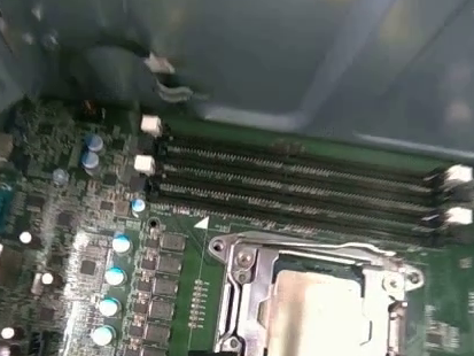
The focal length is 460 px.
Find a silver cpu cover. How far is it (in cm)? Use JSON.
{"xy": [328, 324], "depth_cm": 20.1}
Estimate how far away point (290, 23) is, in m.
0.157
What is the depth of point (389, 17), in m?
0.145
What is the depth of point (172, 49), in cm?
18.6
